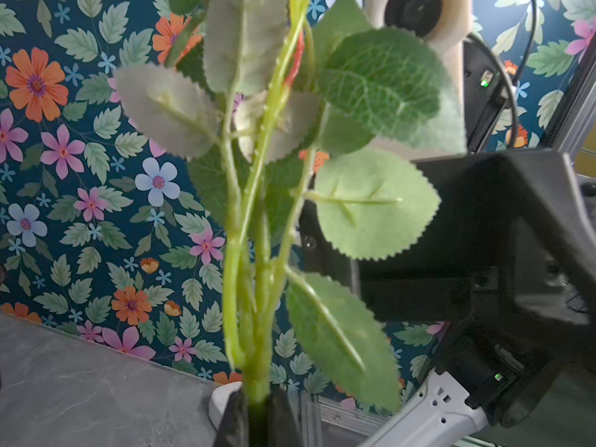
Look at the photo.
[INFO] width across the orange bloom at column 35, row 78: 10.5 cm
